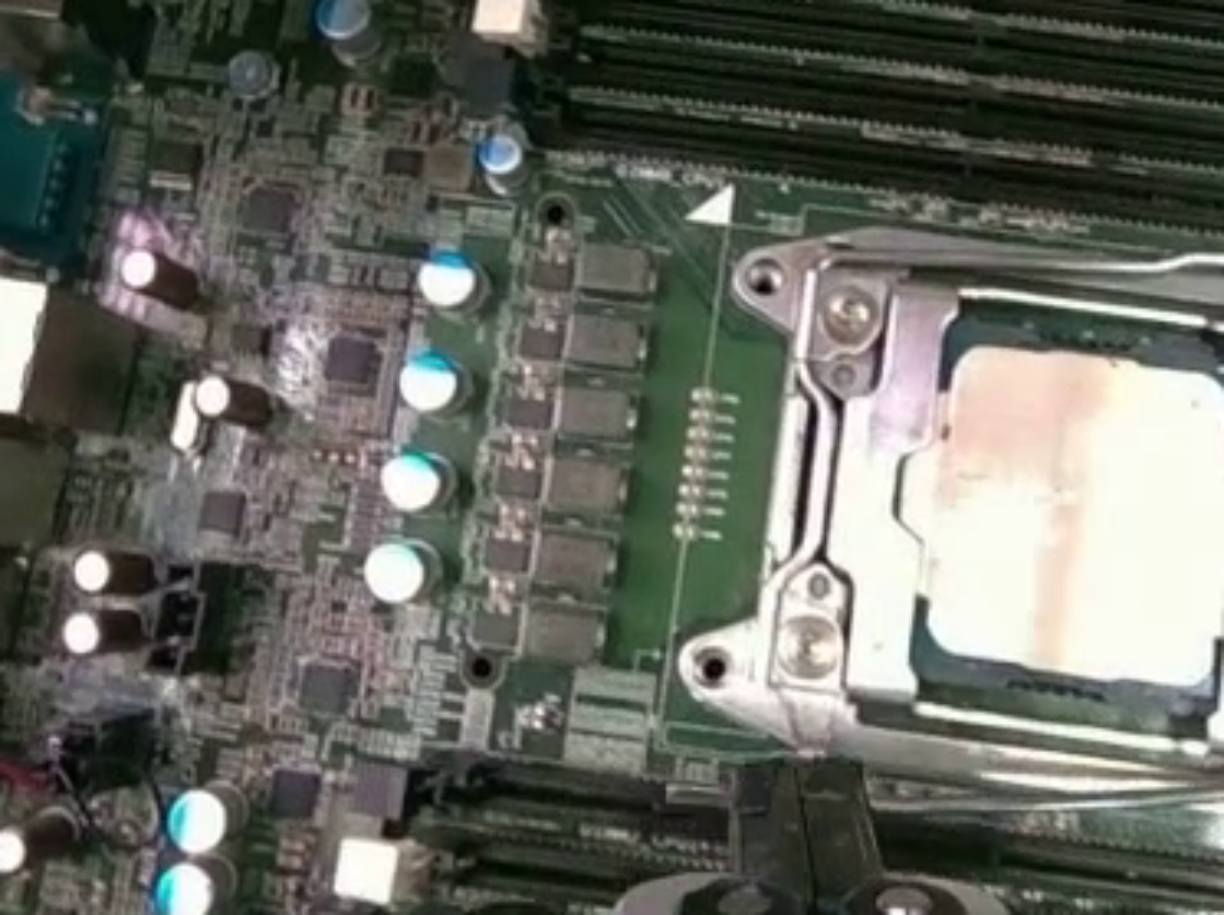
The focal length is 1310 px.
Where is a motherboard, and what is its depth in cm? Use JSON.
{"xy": [618, 424], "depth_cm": 18.4}
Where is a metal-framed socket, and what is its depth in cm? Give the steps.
Pixel: (818, 493)
Edge pixels: (1045, 806), (1083, 257)
Size in pixels = sqrt((1083 - 1045)^2 + (806 - 257)^2) = 550 px
Actual size ≈ 7.7 cm
Distance = focal length * actual size / size in pixels = 1310 * 7.7 / 550 = 18.3 cm
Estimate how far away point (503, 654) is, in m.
0.18
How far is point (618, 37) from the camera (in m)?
0.20
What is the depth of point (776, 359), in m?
0.19
